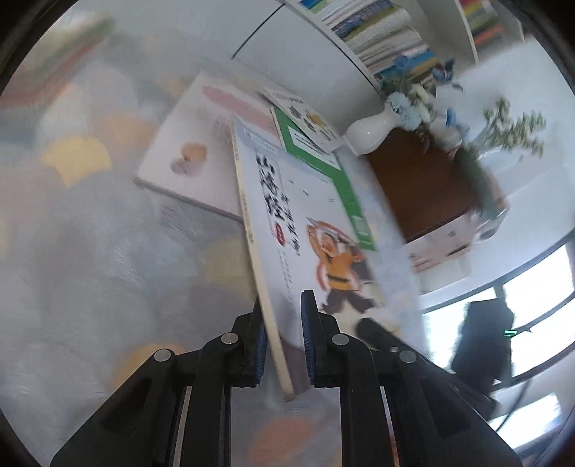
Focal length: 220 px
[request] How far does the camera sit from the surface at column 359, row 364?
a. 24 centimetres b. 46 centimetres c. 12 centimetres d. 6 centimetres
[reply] d
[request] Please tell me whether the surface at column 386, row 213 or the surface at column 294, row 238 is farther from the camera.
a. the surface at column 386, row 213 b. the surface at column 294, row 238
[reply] a
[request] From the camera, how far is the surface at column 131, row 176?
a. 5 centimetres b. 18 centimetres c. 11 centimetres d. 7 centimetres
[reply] c
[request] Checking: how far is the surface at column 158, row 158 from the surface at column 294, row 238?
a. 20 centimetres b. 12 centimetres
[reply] b
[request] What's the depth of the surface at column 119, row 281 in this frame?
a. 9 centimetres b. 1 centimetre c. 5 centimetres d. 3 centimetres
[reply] a
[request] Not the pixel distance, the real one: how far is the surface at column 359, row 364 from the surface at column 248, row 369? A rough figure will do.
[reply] 4 centimetres
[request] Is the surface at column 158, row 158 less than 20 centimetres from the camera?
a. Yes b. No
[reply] a
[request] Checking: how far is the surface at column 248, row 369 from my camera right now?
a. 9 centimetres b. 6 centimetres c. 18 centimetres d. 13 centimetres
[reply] b
